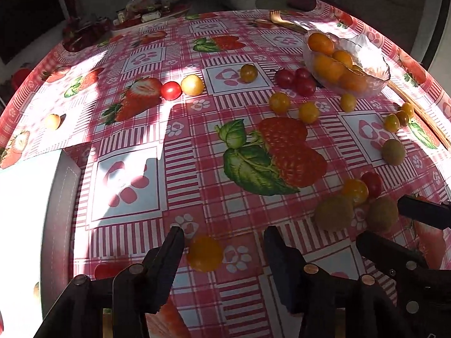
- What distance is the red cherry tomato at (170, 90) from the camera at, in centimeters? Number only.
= 18.9
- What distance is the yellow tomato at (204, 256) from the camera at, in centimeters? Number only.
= 11.4
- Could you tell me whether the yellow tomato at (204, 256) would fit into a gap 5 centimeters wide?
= Yes
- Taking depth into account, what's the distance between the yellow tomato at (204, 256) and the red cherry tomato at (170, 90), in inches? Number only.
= 6.5
